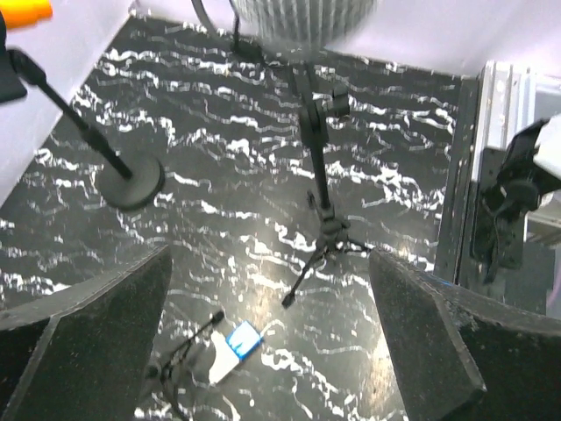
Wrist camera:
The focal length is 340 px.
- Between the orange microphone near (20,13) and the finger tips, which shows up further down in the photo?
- The finger tips
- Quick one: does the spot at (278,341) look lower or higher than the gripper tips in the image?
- Lower
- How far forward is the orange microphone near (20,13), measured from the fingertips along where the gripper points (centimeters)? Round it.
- 26 centimeters
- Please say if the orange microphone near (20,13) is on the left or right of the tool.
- Left
